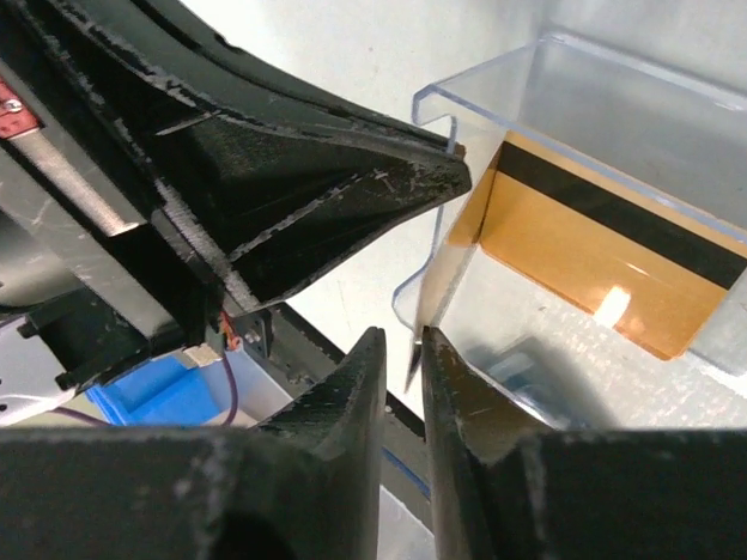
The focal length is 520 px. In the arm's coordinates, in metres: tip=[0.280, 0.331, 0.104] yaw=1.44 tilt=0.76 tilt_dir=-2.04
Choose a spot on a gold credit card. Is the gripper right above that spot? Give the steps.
Gold credit card: pixel (638, 263)
Spot straight below the gripper: (534, 232)
Offset right in the picture: about 0.039 m
Offset up in the picture: about 0.005 m, after correcting for the viewing angle (in raw pixels, the point is below the landing spot)
Picture right, in the arm's axes = (cos(yaw), sin(yaw)) = (cos(1.44), sin(1.44)) = (0.130, 0.991)
Picture up, in the arm's axes = (-sin(yaw), cos(yaw)) = (-0.991, 0.130)
Move = offset right * picture right + offset up * picture up = 0.039 * (0.130, 0.991) + 0.005 * (-0.991, 0.130) = (0.000, 0.039) m
Goal = tip + move = (0.280, 0.331) + (0.000, 0.039) = (0.280, 0.370) m
Length of the move = sqrt(0.000^2 + 0.039^2) = 0.039 m
Lined up (within 0.02 m)? 0.039 >= 0.02, so no
